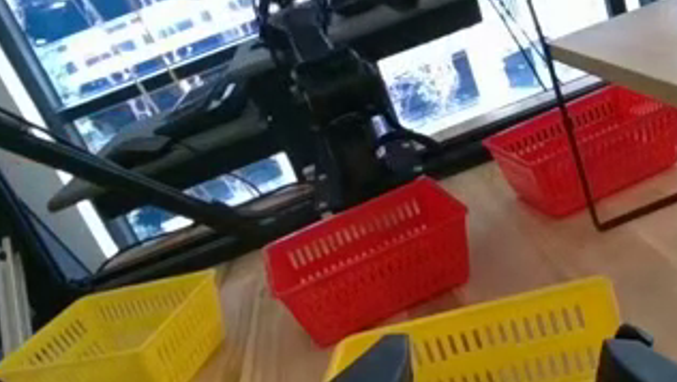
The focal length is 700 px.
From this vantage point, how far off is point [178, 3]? 9.6 ft
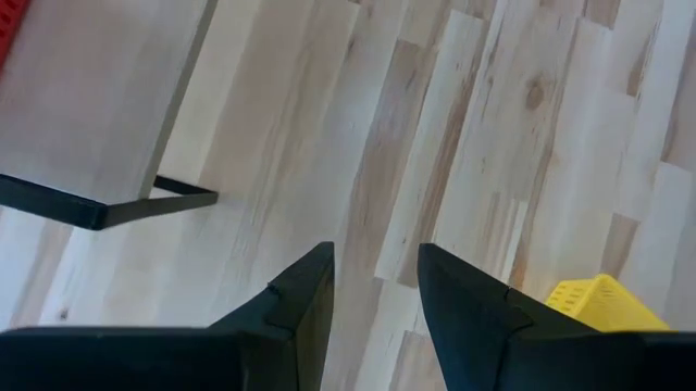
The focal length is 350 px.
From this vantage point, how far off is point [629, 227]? 1.2 ft
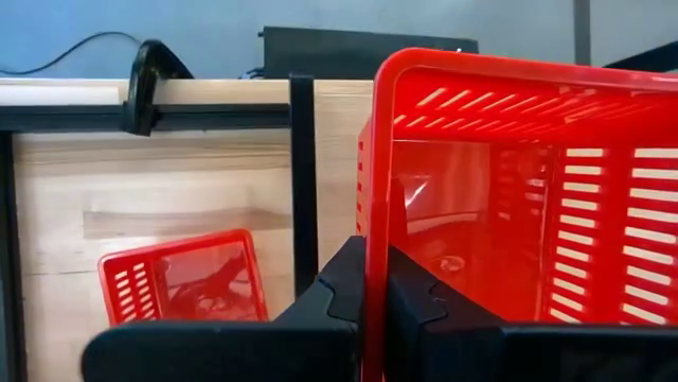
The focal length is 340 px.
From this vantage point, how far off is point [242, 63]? 3.3 ft
